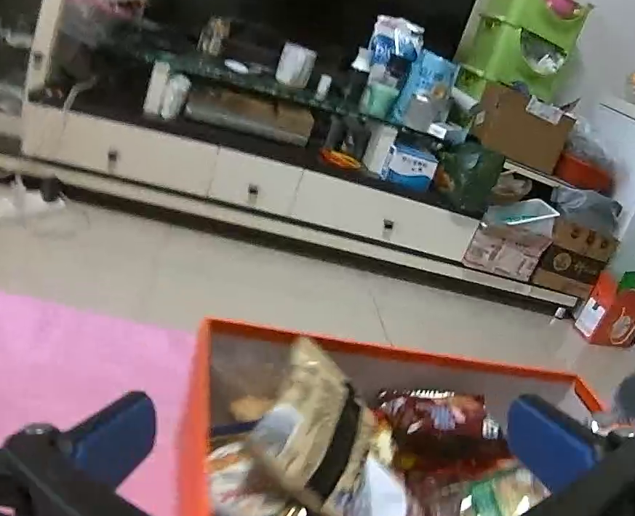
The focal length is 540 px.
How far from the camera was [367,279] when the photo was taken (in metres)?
1.63

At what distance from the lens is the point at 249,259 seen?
1.51 m

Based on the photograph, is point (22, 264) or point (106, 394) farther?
point (22, 264)

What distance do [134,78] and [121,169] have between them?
0.30m

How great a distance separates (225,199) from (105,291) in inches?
18.76

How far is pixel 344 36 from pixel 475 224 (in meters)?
0.73

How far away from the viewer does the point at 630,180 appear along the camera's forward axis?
5.666ft

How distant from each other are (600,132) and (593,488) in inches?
86.87

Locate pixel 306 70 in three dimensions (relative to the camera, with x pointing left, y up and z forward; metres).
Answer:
(0.033, 0.534, 1.480)

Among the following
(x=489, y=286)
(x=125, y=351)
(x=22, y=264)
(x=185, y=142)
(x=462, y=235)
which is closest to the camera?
(x=125, y=351)

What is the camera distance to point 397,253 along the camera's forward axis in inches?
64.68

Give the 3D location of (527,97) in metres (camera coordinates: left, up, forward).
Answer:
(-0.678, 0.523, 1.614)

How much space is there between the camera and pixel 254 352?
31.9cm

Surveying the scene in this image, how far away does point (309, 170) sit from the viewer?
1505 millimetres

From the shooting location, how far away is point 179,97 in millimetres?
1438

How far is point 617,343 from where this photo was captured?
178.6 centimetres

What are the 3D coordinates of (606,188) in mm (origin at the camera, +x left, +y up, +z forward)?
(-1059, 258, 1778)

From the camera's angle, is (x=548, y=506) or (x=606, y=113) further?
(x=606, y=113)

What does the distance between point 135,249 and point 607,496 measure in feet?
4.56

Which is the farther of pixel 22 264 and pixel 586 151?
pixel 586 151

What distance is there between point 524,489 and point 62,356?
33.2cm

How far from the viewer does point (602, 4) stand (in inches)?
75.65

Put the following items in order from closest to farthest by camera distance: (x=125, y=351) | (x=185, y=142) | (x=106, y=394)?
(x=106, y=394), (x=125, y=351), (x=185, y=142)
